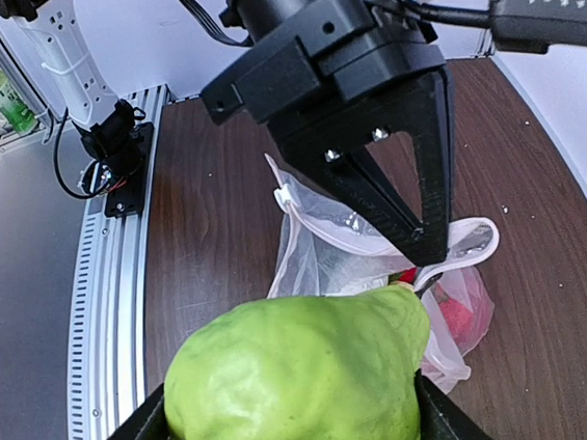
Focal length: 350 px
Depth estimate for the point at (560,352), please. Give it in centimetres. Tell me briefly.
Maybe 34.2 cm.
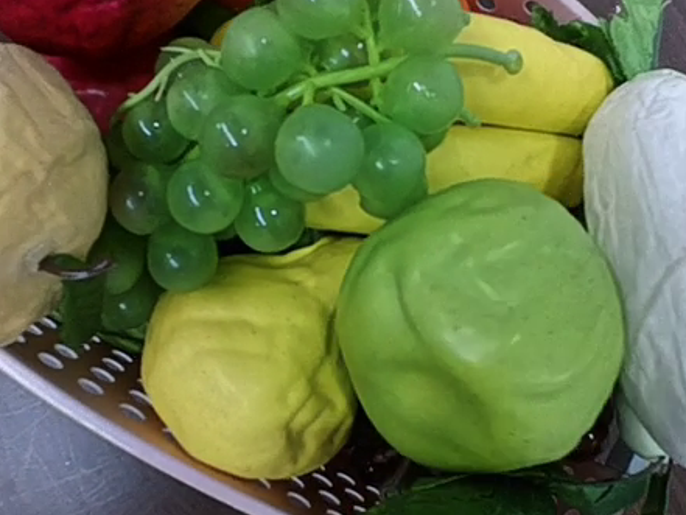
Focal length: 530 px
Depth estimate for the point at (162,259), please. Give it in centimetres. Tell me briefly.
Maybe 12.8 cm.
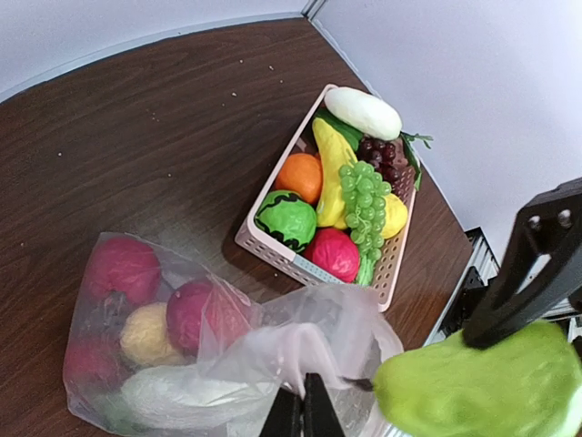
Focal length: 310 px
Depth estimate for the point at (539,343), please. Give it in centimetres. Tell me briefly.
Maybe 7.9 cm.
